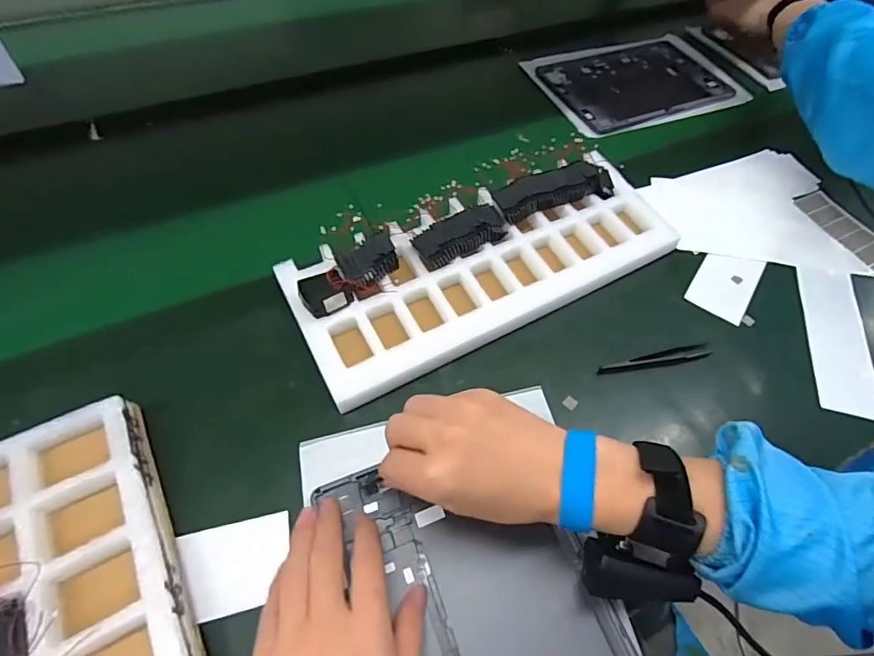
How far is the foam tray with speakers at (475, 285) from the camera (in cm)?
47.9
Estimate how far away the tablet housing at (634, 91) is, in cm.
73.6
